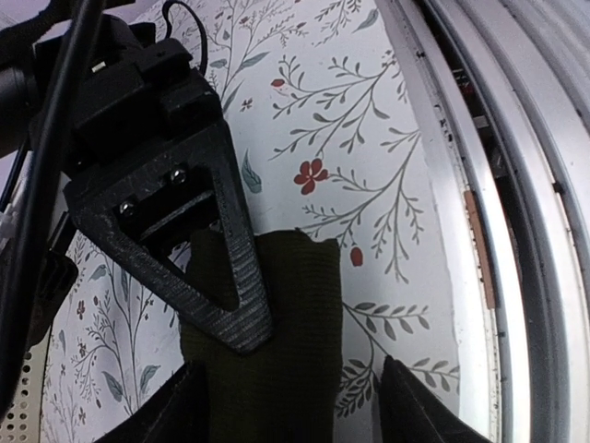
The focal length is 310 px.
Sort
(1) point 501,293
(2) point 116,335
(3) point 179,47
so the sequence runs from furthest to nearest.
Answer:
(2) point 116,335 → (1) point 501,293 → (3) point 179,47

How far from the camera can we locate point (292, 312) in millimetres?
101

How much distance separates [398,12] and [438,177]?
0.136 meters

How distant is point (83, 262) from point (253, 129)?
7.90 inches

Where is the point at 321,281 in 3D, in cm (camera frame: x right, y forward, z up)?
(1.0, 10.6, -2.2)

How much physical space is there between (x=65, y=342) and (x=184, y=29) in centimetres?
36.1

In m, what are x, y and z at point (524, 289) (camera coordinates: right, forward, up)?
(0.101, 0.109, -0.031)

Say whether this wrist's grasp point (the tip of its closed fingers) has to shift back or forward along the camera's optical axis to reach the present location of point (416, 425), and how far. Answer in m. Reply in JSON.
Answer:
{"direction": "back", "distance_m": 0.031}

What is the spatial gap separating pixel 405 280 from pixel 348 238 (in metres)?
0.031

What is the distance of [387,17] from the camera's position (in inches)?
6.82

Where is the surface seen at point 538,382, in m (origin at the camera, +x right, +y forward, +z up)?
(0.103, 0.091, -0.069)

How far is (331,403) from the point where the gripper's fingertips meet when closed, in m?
0.021

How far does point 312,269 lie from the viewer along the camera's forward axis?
10.7 cm

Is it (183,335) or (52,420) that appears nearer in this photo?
(183,335)

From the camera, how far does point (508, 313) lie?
10.8cm

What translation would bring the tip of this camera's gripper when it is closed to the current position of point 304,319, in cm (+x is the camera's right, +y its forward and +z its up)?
(0.4, 0.6, 1.8)

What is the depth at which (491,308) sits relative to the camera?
119 mm

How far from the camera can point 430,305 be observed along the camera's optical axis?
0.361 feet

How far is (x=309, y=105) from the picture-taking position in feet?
0.572

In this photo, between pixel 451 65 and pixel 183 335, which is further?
pixel 451 65

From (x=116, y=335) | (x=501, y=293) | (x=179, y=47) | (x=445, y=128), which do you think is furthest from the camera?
(x=116, y=335)

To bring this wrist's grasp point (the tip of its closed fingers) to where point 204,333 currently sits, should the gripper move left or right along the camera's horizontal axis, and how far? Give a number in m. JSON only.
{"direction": "left", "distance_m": 0.030}

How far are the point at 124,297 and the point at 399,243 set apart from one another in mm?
184

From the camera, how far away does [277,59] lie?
0.205 metres

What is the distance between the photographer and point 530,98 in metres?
0.113

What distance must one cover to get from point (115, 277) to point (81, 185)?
13.9 centimetres

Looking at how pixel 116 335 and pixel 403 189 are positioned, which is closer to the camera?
pixel 403 189
